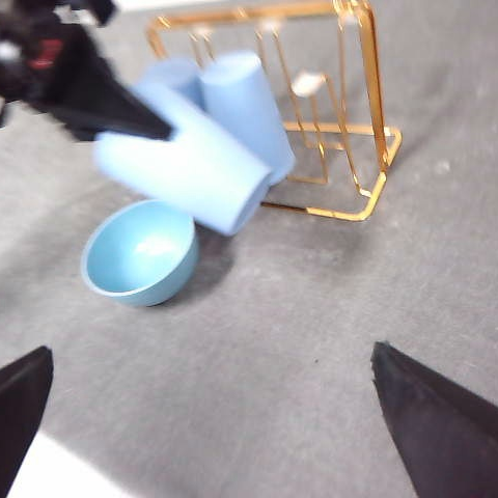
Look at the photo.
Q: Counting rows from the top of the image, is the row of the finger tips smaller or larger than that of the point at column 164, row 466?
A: smaller
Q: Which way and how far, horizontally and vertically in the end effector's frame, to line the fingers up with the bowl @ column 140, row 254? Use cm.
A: 7.8 centimeters left, then 11.8 centimeters down
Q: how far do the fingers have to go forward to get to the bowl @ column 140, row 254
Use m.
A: 0.365 meters
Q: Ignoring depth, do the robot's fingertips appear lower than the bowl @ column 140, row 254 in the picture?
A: yes
